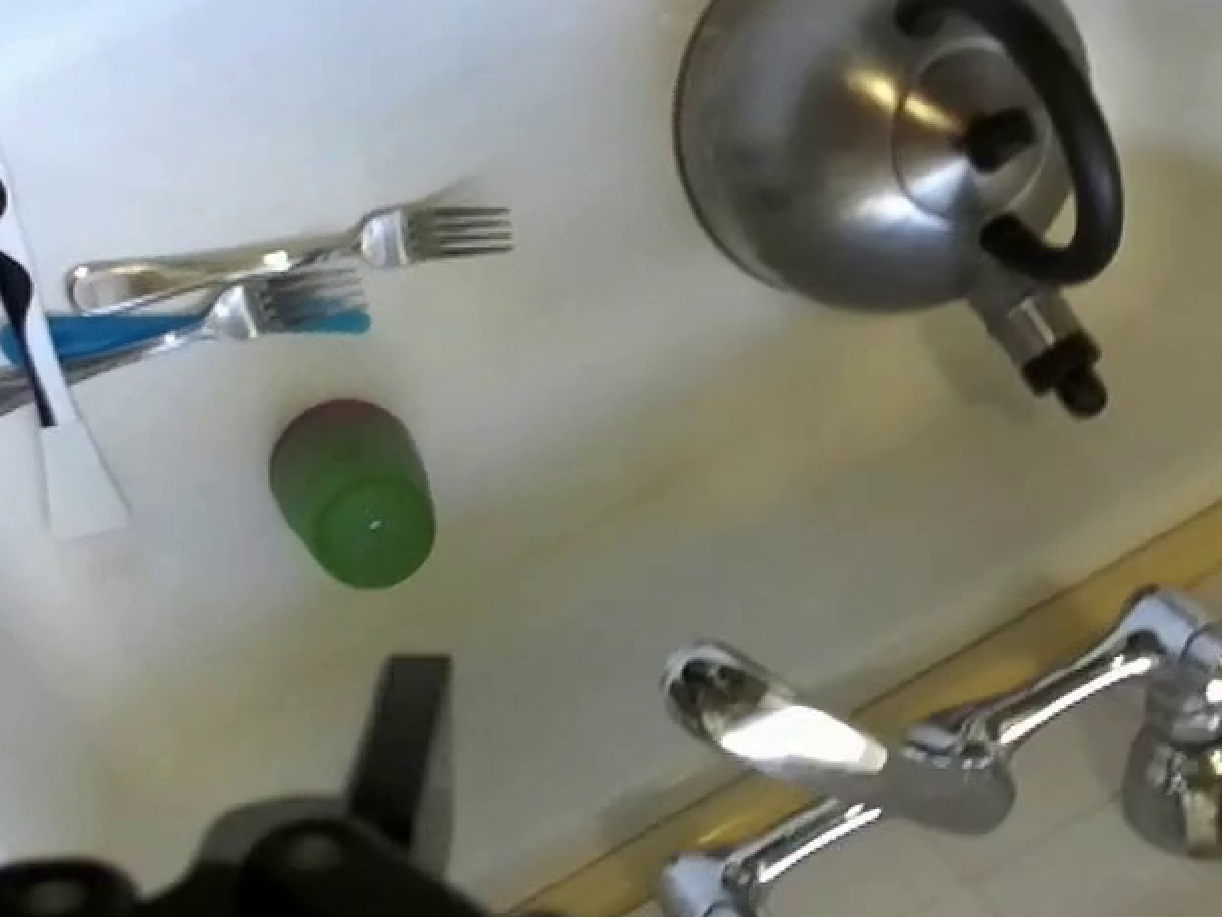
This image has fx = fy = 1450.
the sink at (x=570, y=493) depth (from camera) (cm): 79.0
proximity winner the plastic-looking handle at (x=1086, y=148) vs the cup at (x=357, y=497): plastic-looking handle
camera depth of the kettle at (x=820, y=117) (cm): 66.4
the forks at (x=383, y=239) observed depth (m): 0.713
